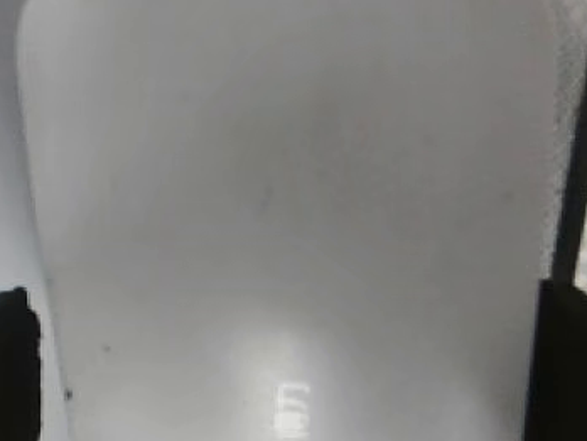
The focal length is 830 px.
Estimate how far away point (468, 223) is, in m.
0.102
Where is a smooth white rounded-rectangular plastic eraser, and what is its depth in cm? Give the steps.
Position in the image: (284, 250)
Edges: (46, 258), (542, 258)
Size in the image = 542 − 46 = 496 px
Real size ≈ 6.2 cm
Distance from the camera = focal length × real size / size in the image = 830 × 6.2 / 496 = 10.4 cm
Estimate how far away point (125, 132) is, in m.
0.100
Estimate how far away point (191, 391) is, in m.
0.111
